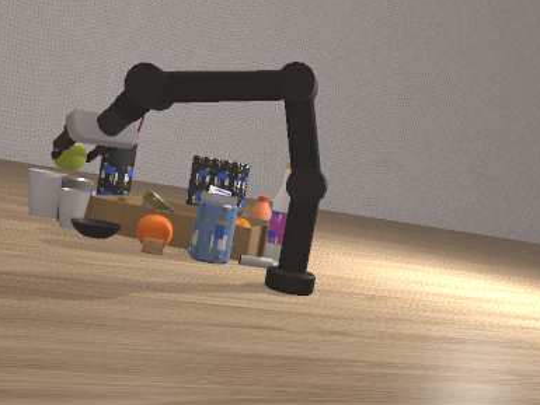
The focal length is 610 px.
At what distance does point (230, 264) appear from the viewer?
1256mm

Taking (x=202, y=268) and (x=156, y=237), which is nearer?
(x=202, y=268)

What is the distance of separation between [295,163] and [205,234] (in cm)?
26.3

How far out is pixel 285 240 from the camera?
1070 mm

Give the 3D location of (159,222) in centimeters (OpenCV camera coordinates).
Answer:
(-22.9, 4.0, 125.2)

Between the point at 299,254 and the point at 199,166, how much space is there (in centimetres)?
70.7

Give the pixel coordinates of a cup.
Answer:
[44,192]

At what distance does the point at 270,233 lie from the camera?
141.9 cm

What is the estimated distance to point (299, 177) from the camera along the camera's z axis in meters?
1.045

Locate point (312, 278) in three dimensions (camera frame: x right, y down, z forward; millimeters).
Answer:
(73, 132, 1063)

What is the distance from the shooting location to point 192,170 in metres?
1.705

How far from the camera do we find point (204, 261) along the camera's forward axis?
1.216 m

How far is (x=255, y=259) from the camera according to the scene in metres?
1.270

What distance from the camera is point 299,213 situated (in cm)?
105.7

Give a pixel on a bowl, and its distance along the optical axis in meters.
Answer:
[96, 230], 1.246 meters

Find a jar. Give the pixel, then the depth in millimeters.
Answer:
(213, 229), 1209 millimeters

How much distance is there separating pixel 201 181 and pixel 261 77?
701mm

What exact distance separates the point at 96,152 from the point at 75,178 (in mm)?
286
